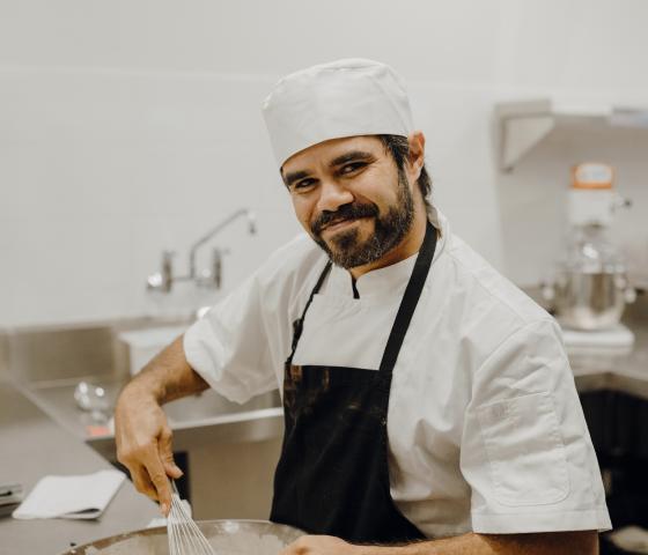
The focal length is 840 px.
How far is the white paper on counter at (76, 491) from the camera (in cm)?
144.6
